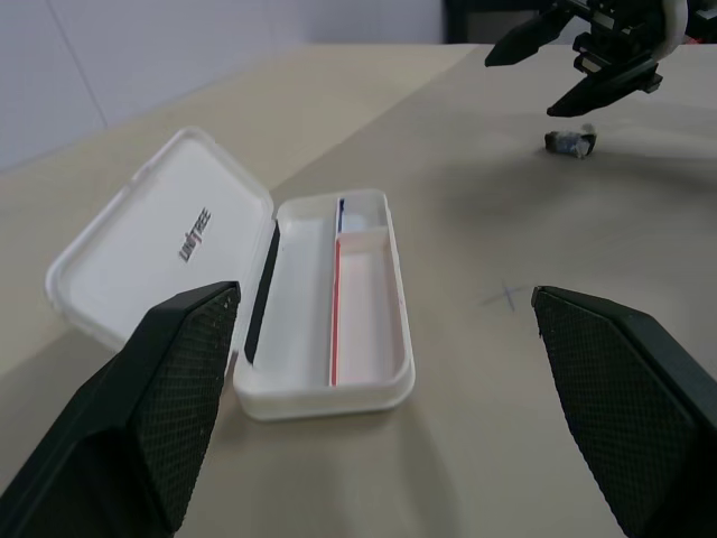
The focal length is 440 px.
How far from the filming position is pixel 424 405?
0.624ft

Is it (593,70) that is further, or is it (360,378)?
(593,70)

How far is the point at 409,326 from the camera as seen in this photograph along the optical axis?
22.9cm

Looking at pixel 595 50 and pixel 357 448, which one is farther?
pixel 595 50

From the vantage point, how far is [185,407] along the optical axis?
7.1 centimetres

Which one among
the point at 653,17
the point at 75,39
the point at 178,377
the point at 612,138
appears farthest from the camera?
the point at 75,39

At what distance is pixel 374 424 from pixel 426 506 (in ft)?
0.130

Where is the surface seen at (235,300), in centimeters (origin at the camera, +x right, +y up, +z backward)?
(-2.8, -0.7, -10.1)

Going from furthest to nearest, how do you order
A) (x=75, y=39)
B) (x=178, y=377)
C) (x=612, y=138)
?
(x=75, y=39)
(x=612, y=138)
(x=178, y=377)

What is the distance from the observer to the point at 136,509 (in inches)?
2.44

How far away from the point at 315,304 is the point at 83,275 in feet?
0.395

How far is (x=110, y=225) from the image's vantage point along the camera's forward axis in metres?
0.175

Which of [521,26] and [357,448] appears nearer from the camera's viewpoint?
[357,448]

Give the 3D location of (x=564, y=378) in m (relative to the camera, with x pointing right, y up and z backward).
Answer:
(0.042, -0.022, -0.089)

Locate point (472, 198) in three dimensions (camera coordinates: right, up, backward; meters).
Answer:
(0.084, 0.054, -0.327)

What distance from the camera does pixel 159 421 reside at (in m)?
0.063

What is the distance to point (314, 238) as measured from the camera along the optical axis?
0.301 meters

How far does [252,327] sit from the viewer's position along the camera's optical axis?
23.0cm

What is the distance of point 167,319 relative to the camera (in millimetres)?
73

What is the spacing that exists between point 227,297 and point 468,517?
117 mm

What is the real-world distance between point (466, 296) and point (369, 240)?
7.5 cm

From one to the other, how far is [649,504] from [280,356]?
177 millimetres

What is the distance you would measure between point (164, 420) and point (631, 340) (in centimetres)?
7.3
